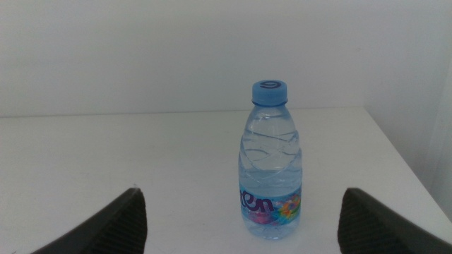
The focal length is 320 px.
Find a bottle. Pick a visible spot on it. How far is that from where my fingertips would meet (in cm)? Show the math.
Where the fingertips would meet: pixel (241, 214), depth ≈ 11.9 cm
Bottle: pixel (270, 169), depth ≈ 29.9 cm
Ahead = object depth - fingertip depth = 29.9 - 11.9 = 18.0 cm
Right of the fingertips ≈ 3.9 cm
Down from the fingertips ≈ 0.6 cm
Distance = sqrt(ahead^2 + right^2 + down^2) = sqrt(18.0^2 + 3.9^2 + 0.6^2) = 18.4 cm
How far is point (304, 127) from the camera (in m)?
0.56
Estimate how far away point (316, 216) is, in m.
0.36
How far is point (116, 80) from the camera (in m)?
0.63
